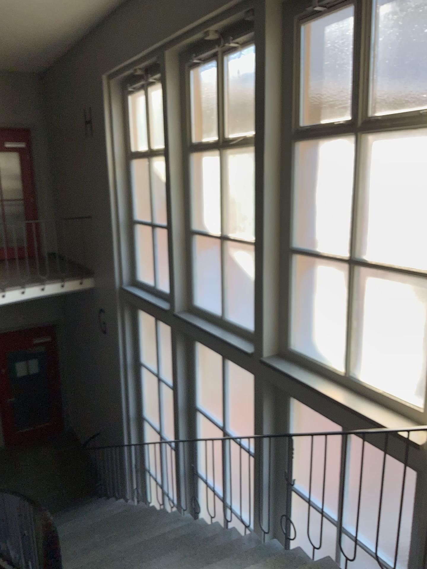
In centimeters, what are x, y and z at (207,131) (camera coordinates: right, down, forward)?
(-7, -146, 463)

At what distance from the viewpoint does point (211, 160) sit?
15.4 feet

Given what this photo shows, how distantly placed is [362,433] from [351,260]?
114 cm

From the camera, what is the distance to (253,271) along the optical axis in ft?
13.0

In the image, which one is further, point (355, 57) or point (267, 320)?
point (267, 320)

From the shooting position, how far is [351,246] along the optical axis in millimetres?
3217

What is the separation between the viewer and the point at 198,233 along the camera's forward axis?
193 inches

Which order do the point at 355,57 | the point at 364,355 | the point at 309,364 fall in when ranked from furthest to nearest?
the point at 309,364 → the point at 364,355 → the point at 355,57

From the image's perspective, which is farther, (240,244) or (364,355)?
(240,244)

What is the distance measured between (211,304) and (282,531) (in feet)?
7.14

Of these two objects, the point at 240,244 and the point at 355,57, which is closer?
the point at 355,57

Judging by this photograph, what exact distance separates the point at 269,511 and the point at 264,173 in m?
2.95

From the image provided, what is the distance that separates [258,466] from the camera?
14.3ft

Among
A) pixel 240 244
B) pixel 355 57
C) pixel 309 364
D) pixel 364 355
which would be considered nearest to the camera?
pixel 355 57

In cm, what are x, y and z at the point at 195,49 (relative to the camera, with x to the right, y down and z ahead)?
(-17, -214, 440)

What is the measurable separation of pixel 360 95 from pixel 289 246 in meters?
1.24

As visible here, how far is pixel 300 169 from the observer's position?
3717 mm

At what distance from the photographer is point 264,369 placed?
157 inches

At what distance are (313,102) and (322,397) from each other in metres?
2.18

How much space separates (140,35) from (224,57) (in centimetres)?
125

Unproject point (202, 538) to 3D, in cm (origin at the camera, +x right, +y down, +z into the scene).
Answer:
(-10, 223, 420)

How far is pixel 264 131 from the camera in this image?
11.9 feet

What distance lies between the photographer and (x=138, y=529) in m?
4.84
